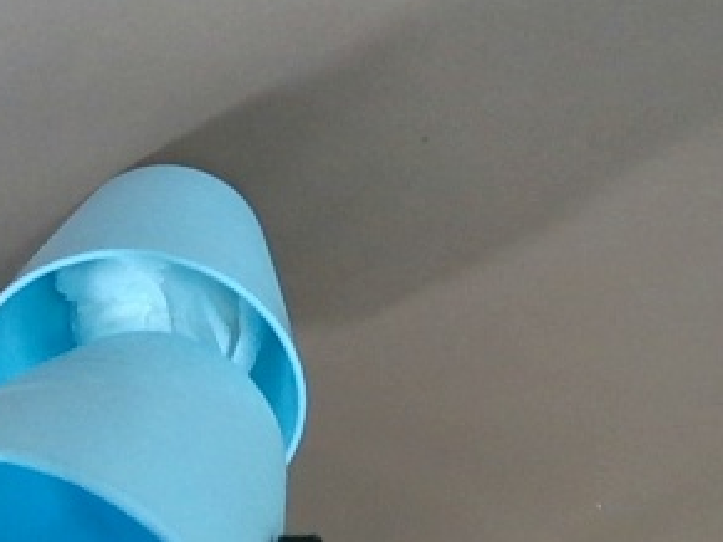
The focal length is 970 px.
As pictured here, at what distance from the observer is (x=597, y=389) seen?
31.5 cm

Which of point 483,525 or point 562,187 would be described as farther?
point 483,525

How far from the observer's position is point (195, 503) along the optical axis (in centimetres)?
14.0

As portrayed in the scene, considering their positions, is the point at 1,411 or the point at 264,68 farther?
the point at 264,68

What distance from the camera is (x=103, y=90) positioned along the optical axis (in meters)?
0.261

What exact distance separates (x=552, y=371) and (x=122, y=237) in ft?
0.525

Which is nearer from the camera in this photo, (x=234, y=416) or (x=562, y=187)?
(x=234, y=416)

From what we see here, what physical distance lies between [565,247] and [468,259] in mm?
29

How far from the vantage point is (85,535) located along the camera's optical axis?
209 millimetres

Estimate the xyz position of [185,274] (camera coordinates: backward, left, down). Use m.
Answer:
(-0.216, 0.040, 0.001)

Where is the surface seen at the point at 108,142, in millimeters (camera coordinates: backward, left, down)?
(-267, 71, -36)

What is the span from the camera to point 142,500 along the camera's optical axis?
132mm

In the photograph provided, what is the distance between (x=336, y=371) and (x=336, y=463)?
35 mm

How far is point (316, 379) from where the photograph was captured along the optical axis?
0.304 meters

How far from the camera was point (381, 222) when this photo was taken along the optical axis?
0.934ft

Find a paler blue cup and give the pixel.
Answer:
[252,302]

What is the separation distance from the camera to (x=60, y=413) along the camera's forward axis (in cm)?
14.7

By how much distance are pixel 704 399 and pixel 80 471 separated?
241 millimetres
